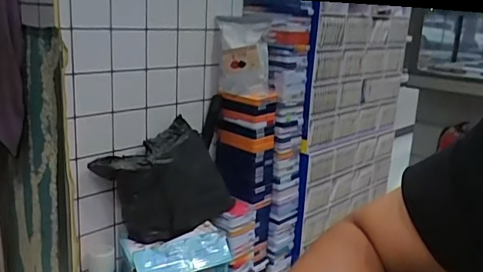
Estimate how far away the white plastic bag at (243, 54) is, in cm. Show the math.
Edge pixels: (243, 15), (243, 95)
Physical size ≈ 22.4 cm
Size in the image = 95 - 15 = 80 px
Focal length ≈ 480 px
Depth = focal length · physical size / size in the image = 480 · 22.4 / 80 = 134.4 cm
